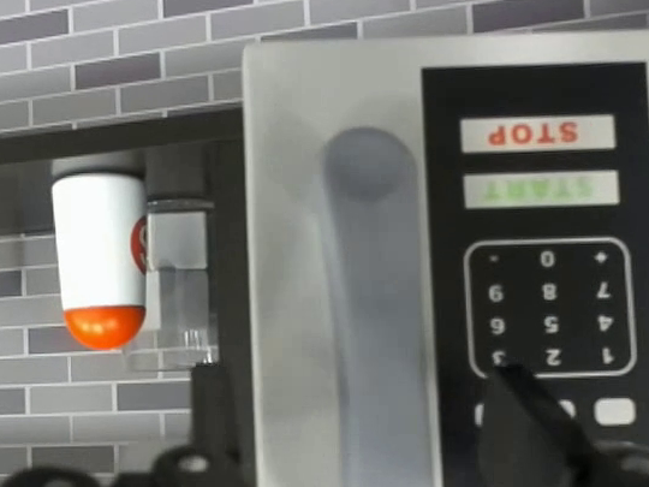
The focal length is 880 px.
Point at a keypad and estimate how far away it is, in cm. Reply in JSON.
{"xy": [549, 307], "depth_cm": 18.3}
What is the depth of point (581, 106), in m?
0.19
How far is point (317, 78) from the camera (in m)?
0.19
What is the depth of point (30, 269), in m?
0.40
